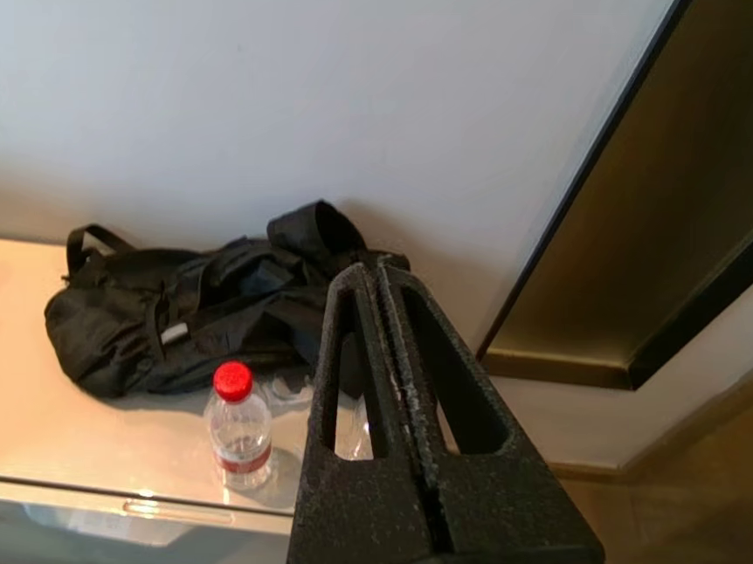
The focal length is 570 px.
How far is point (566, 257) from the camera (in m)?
0.849
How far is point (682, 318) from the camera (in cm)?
97.0
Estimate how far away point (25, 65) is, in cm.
64.6
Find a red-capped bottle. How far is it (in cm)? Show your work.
Pixel: (237, 412)
Endpoints: (209, 432), (271, 417)
Apparent size = sqrt((271 - 209)^2 + (432 - 417)^2) = 64 px
Actual size: about 6.2 cm
Distance from the camera = focal length * actual size / apparent size = 570 * 6.2 / 64 = 55.2 cm
